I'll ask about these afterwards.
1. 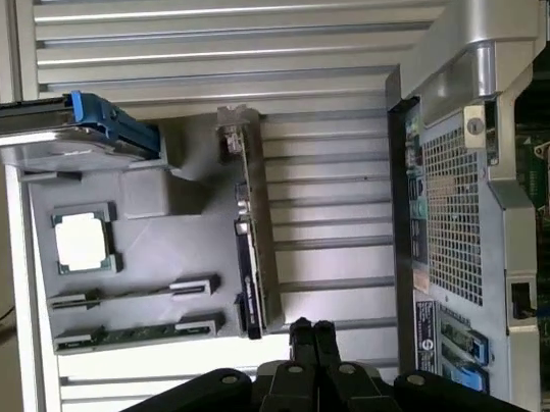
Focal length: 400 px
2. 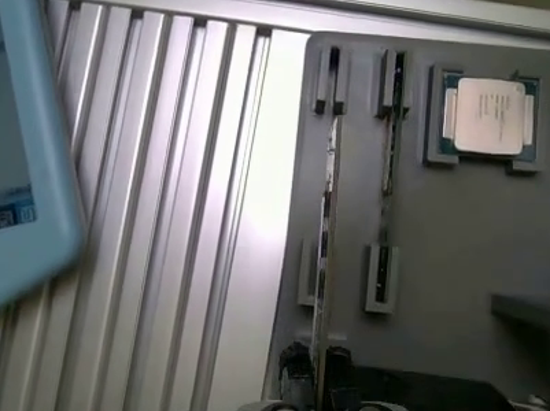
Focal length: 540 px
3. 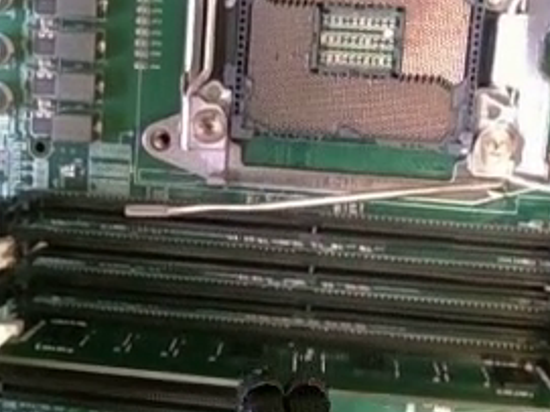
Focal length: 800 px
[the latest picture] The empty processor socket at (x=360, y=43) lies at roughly 7.7 in from the camera.
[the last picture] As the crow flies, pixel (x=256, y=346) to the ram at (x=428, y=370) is 1.7 in.
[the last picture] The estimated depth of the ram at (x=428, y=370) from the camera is 7.8 in.
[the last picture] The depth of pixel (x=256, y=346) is 8.1 in.
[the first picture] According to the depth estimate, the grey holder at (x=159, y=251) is 14.5 in from the camera.
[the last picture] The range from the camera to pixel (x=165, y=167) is 8.0 in.
